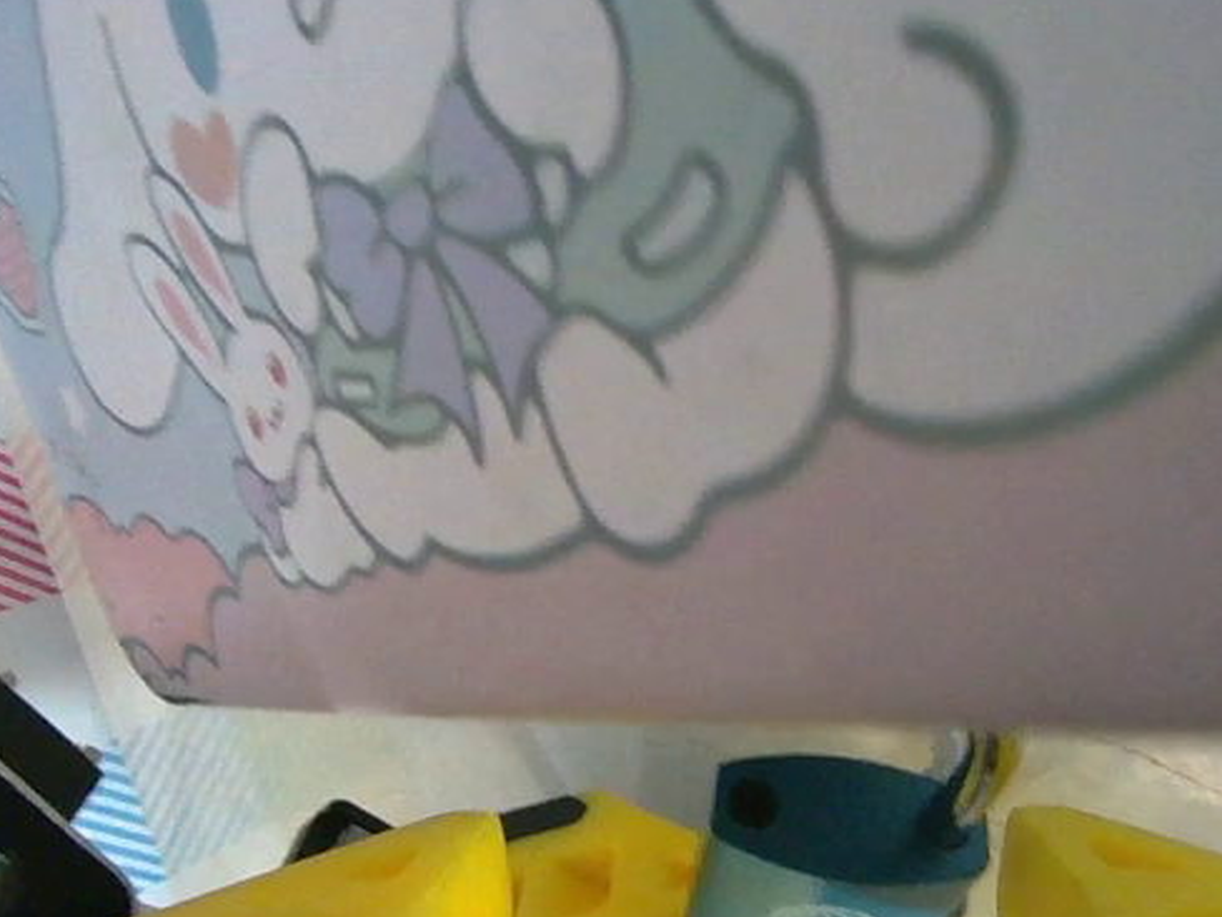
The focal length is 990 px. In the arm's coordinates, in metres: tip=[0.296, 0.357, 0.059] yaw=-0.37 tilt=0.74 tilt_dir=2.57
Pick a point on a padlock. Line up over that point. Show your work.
Padlock: pixel (842, 863)
Spot straight below the gripper: (788, 831)
Gap right in the image ≈ 0.007 m
Gap up in the image ≈ -0.001 m
Image right, in the arm's axes = (cos(yaw), sin(yaw)) = (cos(-0.37), sin(-0.37)) = (0.932, -0.362)
Image up, in the arm's axes = (-sin(yaw), cos(yaw)) = (0.362, 0.932)
Move = gap right × image right + gap up × image up = 0.007 × (0.932, -0.362) + (-0.001) × (0.362, 0.932) = (0.006, -0.003) m
Target = tip + move = (0.296, 0.357) + (0.006, -0.003) = (0.302, 0.354) m
Length of the move = √(0.006² + (-0.003)²) = 0.007 m
Lined up before the move (within 0.02 m)? 0.007 < 0.02, so yes
